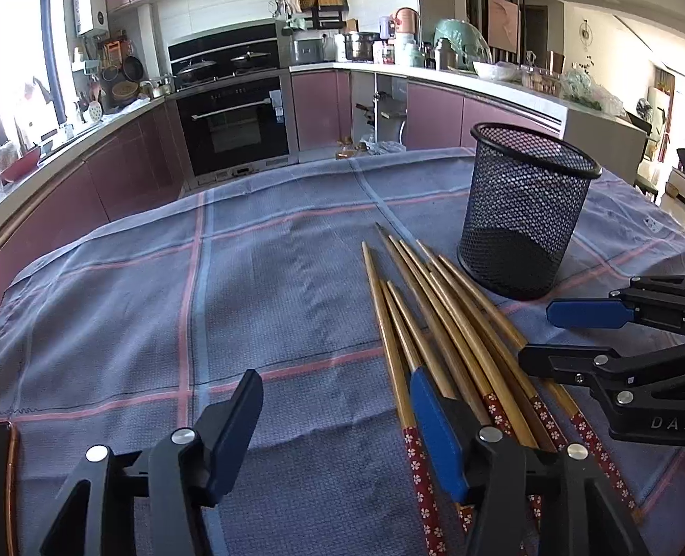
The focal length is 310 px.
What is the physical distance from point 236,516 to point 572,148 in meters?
0.288

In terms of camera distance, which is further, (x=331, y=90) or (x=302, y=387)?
(x=331, y=90)

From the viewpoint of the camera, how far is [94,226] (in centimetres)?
73.5

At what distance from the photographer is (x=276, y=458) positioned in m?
0.118

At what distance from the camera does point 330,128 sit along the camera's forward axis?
2.240 metres

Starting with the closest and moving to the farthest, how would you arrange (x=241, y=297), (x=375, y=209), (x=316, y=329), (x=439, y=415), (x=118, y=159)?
(x=439, y=415) → (x=316, y=329) → (x=241, y=297) → (x=375, y=209) → (x=118, y=159)

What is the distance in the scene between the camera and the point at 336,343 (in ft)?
0.547

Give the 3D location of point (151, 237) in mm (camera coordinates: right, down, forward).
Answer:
(-183, -41, 260)

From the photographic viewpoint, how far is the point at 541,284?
182 mm

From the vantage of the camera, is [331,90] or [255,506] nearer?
[255,506]

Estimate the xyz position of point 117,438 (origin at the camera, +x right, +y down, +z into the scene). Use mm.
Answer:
(-118, 83, 117)

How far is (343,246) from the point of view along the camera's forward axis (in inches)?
9.20

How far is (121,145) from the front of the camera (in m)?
1.013

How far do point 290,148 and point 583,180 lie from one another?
93.38 inches

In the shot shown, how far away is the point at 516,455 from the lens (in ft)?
0.199

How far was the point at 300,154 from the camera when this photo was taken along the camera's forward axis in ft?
7.568

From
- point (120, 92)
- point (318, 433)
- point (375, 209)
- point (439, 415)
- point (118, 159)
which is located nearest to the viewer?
point (439, 415)

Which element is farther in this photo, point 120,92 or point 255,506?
point 120,92

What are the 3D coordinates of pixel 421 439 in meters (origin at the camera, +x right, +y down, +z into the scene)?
(0.035, 0.070, 0.121)

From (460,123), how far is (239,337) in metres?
1.075

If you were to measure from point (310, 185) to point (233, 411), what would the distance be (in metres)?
0.257

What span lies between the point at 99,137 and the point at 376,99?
1405mm

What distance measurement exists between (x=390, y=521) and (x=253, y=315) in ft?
0.446
